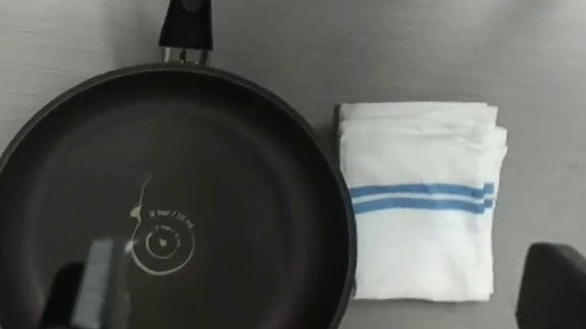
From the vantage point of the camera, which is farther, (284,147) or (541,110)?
(541,110)

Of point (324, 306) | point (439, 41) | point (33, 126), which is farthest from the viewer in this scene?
point (439, 41)

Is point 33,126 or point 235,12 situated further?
point 235,12

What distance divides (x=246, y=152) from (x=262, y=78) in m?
0.065

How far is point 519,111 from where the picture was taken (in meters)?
0.674

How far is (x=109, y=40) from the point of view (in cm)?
60.3

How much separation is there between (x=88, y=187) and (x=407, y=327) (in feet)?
1.049

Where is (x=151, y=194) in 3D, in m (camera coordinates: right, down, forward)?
(-0.124, 0.026, 0.622)

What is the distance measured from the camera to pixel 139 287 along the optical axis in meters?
0.628

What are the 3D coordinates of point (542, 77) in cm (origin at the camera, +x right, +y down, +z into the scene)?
(21.3, -7.6, 67.4)

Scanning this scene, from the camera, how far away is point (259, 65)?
0.627 m

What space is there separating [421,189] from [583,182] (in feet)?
0.544

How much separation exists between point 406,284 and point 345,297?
0.260 feet

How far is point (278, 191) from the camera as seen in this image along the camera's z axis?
627 millimetres

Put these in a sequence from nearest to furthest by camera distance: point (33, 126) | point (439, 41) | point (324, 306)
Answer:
point (33, 126) → point (324, 306) → point (439, 41)

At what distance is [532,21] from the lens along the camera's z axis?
2.184ft

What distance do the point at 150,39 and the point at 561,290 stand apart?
1.661 feet

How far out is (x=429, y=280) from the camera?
0.632 meters

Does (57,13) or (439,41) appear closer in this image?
(57,13)

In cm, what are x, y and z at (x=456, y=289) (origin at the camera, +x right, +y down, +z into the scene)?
(13.5, 10.6, 63.4)

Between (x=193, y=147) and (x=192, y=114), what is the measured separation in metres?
0.030

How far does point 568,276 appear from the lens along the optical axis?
15.4 cm

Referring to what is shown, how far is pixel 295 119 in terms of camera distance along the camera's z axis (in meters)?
0.579
